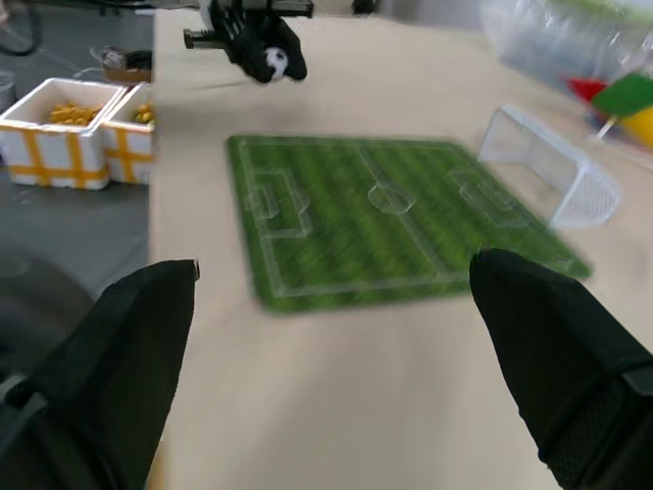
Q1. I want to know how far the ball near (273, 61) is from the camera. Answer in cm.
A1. Approximately 31.5cm.

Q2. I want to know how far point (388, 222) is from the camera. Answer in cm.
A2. Approximately 27.6cm.

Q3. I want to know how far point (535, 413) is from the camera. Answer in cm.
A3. Approximately 7.6cm.

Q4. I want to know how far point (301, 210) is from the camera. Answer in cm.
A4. Approximately 27.0cm.

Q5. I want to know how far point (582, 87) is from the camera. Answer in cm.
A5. Approximately 47.2cm.

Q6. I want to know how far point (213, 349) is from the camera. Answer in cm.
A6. Approximately 18.1cm.

